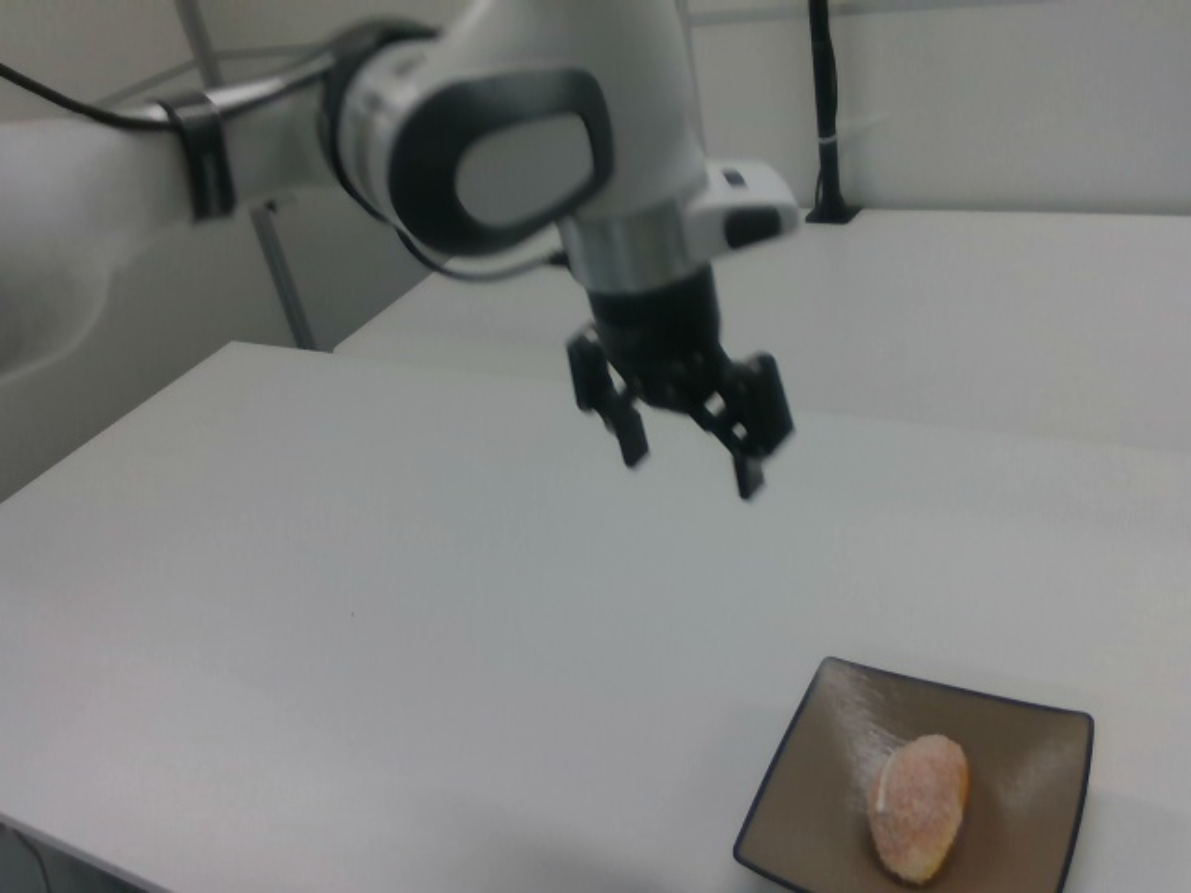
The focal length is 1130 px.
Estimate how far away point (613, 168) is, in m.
0.57
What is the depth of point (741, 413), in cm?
69.3
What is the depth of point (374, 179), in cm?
53.2
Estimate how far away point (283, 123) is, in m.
0.59
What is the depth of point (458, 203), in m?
0.52
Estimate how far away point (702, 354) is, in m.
0.65
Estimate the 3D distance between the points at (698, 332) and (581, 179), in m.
0.14
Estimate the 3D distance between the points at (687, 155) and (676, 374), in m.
0.14
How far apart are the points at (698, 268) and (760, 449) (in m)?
0.12
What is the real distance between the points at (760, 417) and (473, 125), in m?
0.25
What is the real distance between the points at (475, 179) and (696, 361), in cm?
19.9
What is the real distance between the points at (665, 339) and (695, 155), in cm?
10.4
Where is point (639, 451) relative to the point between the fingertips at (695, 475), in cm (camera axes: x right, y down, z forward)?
-3.6, -1.6, 2.0
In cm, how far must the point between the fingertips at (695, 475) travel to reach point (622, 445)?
5.2
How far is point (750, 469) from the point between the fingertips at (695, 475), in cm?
5.8
